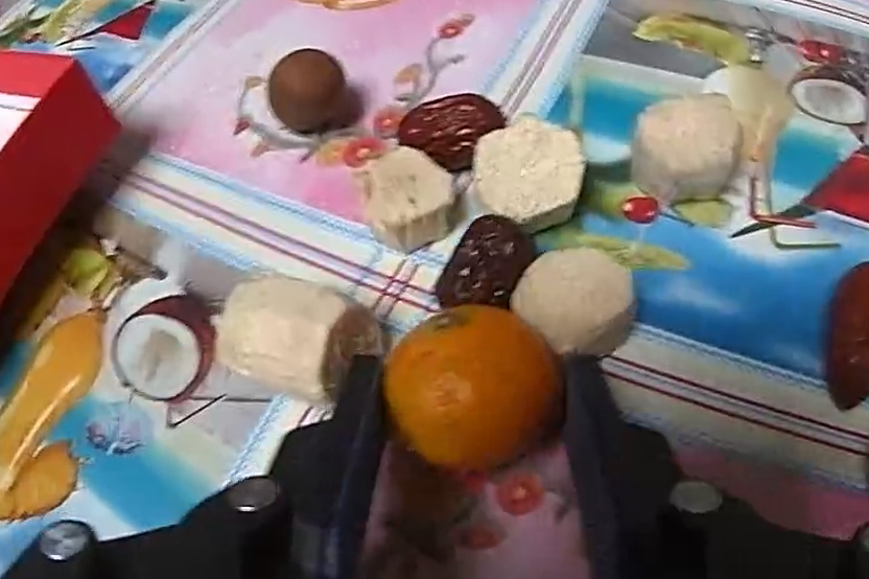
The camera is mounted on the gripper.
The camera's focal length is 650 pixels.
Query: How broad is the orange at x=474, y=387? (Unit: centimetres) Return JSON.
Result: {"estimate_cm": 3.0}
Query: Along the viewing direction, how far away is the orange at x=474, y=387? (Unit: centimetres) Return JSON.
Result: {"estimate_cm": 10.3}
